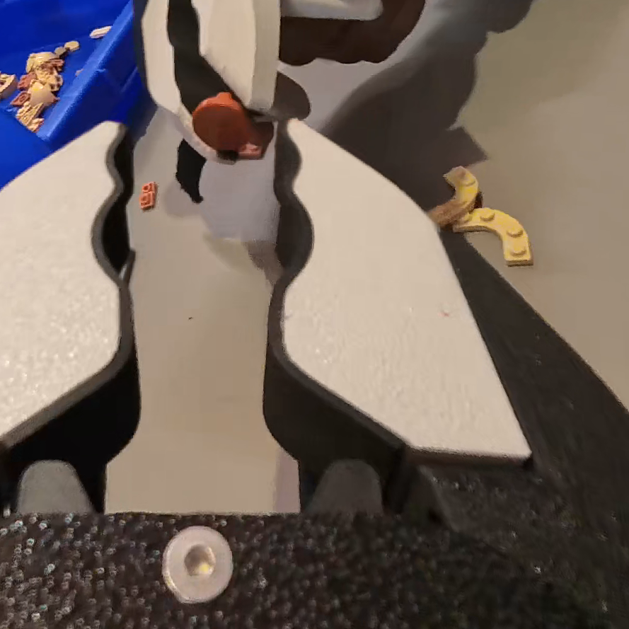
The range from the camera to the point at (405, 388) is 7.6 cm.
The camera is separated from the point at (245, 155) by 14.6 cm.
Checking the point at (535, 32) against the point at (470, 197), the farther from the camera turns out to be the point at (535, 32).
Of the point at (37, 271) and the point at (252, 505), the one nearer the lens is the point at (37, 271).
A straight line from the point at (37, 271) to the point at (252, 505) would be 13.8 cm long.
